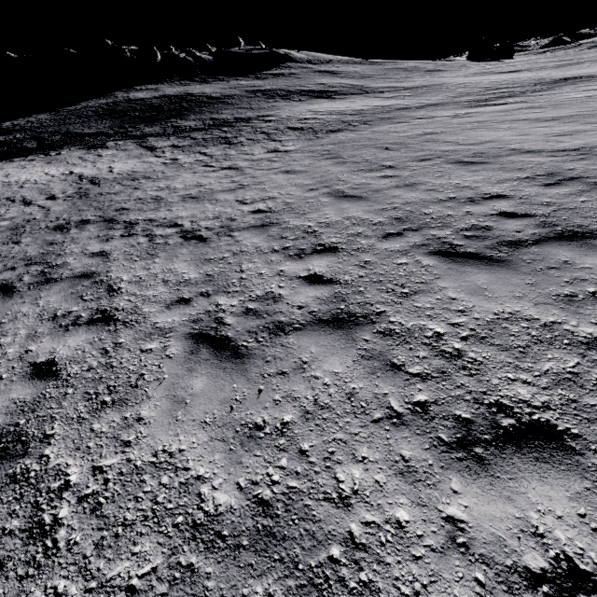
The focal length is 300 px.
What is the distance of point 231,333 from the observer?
417 centimetres

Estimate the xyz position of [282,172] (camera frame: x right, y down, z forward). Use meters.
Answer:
(-0.64, -4.93, 11.63)

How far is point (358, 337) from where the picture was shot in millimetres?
3732

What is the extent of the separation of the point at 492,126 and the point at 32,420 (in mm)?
17172

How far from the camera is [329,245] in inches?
232

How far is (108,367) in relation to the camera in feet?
13.1

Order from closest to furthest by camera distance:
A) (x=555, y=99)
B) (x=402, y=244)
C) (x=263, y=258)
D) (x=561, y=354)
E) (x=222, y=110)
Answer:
1. (x=561, y=354)
2. (x=402, y=244)
3. (x=263, y=258)
4. (x=555, y=99)
5. (x=222, y=110)

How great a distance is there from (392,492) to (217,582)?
138cm

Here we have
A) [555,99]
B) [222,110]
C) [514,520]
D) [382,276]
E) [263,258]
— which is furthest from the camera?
[222,110]

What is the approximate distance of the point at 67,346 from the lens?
4500 mm

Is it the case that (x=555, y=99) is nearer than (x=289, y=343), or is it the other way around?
(x=289, y=343)

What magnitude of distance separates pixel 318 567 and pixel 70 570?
6.09ft

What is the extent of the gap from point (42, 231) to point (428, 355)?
12112 mm

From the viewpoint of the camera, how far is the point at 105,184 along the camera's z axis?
14.8 m

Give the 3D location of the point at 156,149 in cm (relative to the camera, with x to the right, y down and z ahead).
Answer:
(-973, -1018, 2042)

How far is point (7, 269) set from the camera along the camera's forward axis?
7.51 m

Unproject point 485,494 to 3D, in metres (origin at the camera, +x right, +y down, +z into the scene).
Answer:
(1.39, 1.45, 2.21)

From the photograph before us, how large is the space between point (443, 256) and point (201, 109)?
35113mm

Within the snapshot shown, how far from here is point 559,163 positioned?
303 inches

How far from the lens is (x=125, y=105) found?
3484cm

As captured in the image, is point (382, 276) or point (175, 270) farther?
point (175, 270)

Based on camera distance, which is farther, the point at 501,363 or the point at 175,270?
the point at 175,270

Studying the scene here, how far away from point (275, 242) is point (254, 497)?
15.9ft
